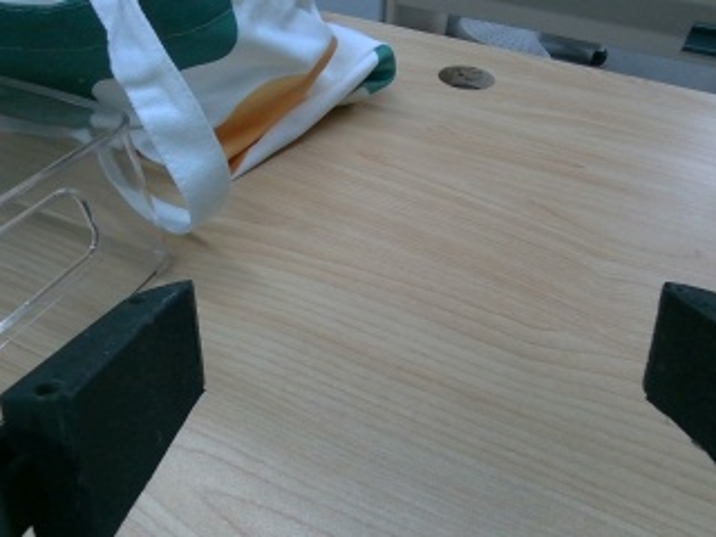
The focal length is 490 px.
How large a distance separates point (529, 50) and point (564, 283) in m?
1.743

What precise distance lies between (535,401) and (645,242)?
5.27 inches

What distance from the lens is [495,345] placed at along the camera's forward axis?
0.715 ft

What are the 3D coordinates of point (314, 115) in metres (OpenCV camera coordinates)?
(-0.029, -0.102, 0.326)

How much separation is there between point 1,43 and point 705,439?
30.7 cm

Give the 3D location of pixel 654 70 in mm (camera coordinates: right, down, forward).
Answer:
(1101, -737, 1745)

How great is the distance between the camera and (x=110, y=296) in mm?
239

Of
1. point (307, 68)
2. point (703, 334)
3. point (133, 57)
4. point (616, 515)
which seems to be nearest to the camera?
point (703, 334)

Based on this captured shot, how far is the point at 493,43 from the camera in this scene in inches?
69.76

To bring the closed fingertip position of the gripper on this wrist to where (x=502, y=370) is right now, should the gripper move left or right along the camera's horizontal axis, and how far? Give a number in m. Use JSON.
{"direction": "right", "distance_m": 0.049}

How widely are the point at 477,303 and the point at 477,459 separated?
0.079m

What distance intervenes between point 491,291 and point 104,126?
0.196 m

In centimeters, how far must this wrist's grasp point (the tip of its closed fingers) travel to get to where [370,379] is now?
10.2

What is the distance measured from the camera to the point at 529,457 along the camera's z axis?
18.2cm

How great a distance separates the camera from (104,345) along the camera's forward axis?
68 millimetres

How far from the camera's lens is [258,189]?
29.6 cm

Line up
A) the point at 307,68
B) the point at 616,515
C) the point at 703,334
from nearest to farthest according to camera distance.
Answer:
1. the point at 703,334
2. the point at 616,515
3. the point at 307,68

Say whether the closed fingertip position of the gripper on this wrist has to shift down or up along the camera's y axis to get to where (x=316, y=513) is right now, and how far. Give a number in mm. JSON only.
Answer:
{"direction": "down", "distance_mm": 78}

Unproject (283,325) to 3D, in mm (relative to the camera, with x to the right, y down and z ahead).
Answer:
(-34, 26, 224)

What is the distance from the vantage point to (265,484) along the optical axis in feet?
0.571

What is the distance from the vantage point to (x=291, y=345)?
217 mm

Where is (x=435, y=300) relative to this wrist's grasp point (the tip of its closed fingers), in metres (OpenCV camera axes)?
(0.024, 0.009, 0.124)

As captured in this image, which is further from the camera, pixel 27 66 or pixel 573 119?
pixel 573 119

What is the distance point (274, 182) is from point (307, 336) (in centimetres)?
12.0

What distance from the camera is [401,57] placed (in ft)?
1.454

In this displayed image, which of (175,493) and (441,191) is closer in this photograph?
(175,493)

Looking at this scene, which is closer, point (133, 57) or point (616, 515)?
point (616, 515)
